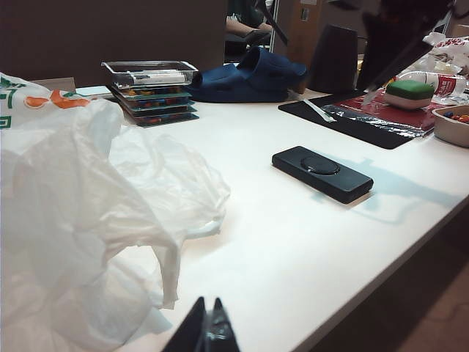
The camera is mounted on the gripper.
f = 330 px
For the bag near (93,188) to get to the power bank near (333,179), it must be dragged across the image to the right.
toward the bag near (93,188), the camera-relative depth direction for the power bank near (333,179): closer
